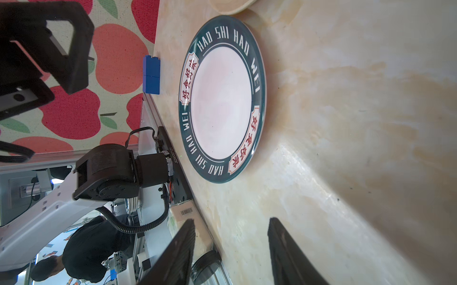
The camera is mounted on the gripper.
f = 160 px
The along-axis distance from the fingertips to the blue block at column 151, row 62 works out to 348 mm.
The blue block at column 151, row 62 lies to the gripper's left.
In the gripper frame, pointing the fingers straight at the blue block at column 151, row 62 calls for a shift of 182 mm left and 63 mm up.
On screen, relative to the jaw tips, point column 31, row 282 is lower.
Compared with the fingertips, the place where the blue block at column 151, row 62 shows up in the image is higher.
